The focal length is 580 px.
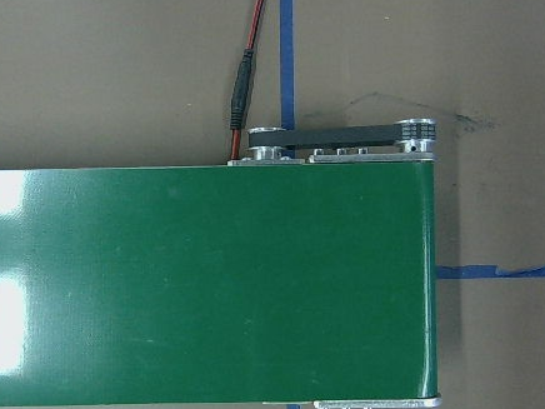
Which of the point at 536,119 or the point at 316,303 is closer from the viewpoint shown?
the point at 316,303

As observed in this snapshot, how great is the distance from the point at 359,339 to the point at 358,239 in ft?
0.21

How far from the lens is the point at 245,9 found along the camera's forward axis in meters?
0.44

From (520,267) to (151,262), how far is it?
0.27 metres

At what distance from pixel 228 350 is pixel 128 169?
0.432ft

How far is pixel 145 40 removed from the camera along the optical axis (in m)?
0.44

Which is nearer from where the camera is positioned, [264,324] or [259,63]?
[264,324]

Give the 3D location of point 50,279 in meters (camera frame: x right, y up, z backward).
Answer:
(-0.141, -0.048, -0.365)

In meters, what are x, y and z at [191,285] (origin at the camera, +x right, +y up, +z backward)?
(-0.051, -0.052, -0.366)

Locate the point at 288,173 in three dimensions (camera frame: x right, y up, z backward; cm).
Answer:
(1.0, 2.0, -36.8)

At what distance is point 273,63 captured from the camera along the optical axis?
43.7 centimetres

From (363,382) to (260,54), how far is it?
246 mm

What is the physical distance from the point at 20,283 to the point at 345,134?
0.752 ft

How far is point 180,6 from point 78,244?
195mm

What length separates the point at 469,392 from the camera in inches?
16.96

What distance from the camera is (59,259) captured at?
36.5cm

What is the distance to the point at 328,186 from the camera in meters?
0.37

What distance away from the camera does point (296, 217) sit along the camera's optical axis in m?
0.37

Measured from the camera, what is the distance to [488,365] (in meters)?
0.43

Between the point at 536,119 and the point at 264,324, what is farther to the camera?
the point at 536,119

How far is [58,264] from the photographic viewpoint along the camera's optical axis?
0.36 m
